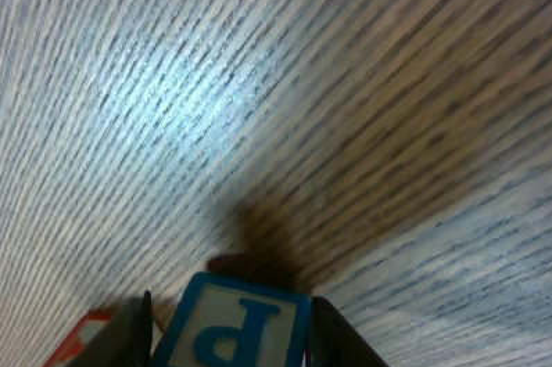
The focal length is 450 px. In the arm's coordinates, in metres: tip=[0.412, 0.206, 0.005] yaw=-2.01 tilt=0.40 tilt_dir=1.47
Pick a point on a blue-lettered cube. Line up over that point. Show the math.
Blue-lettered cube: pixel (235, 341)
Where the gripper would land: (227, 318)
Error right in the picture ≈ 0.003 m
Error up in the picture ≈ -0.003 m
Picture right, in the arm's axes = (cos(yaw), sin(yaw)) = (cos(-2.01), sin(-2.01)) = (-0.425, -0.905)
Picture up, in the arm's axes = (-sin(yaw), cos(yaw)) = (0.905, -0.425)
Move = error right × picture right + error up × picture up = 0.003 × (-0.425, -0.905) + (-0.003) × (0.905, -0.425) = (-0.004, -0.001) m
New position = tip + move = (0.412, 0.206) + (-0.004, -0.001) = (0.408, 0.205) m
Length of the move = √((-0.004)² + (-0.001)²) = 0.004 m
Lined up before moving (within 0.02 m)? 0.004 < 0.02, so yes
